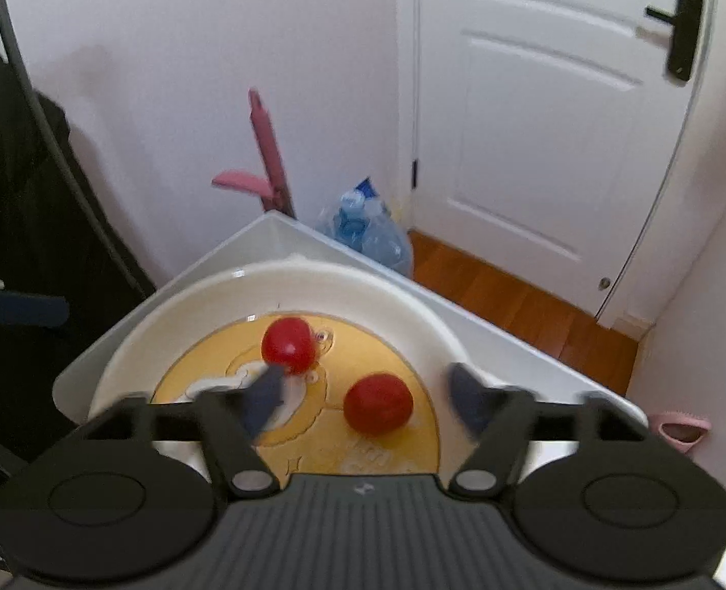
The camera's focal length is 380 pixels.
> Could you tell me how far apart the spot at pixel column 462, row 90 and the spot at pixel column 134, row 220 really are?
I'd say 89.0 cm.
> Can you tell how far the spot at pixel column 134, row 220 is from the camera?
I'd estimate 60.3 cm.
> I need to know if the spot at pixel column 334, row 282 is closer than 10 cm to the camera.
no
